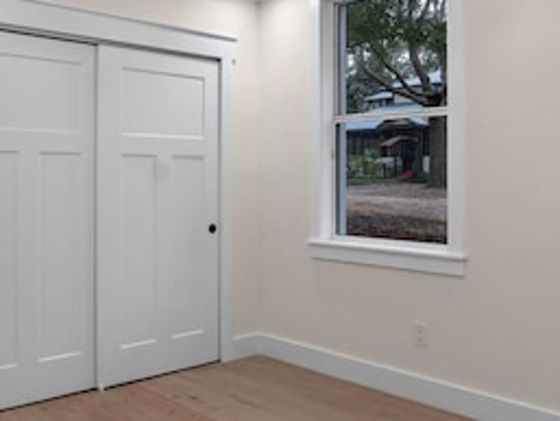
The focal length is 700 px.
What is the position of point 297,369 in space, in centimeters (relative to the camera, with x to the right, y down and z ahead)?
(10, 98, 441)

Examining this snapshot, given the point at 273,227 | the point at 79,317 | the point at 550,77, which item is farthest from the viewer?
the point at 273,227

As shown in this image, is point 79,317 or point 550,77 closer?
point 550,77

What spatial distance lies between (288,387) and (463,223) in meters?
1.37

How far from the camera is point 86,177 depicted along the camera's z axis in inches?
153

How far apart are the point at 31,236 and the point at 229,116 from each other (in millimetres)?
1506

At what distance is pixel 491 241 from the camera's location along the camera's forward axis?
3.52 m

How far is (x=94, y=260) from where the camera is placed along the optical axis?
155 inches

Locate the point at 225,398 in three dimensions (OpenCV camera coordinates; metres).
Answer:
(-0.31, 1.02, 3.86)

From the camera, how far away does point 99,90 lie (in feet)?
12.7

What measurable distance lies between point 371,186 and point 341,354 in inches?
40.0

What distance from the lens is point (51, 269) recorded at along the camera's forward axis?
12.3 ft

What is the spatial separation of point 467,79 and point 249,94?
157cm

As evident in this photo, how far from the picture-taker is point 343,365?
4.21m

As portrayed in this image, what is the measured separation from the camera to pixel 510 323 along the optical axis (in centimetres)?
347

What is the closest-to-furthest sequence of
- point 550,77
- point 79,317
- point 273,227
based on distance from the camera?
point 550,77
point 79,317
point 273,227

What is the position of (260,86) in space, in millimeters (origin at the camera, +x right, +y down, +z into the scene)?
(-141, -843, 4676)

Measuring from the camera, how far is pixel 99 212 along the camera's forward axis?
3.92 metres

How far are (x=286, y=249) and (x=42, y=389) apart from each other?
171 centimetres

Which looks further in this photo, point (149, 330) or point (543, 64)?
point (149, 330)

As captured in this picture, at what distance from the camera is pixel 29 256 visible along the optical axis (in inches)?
144

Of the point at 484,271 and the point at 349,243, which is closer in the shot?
the point at 484,271

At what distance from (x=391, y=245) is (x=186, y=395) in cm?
142
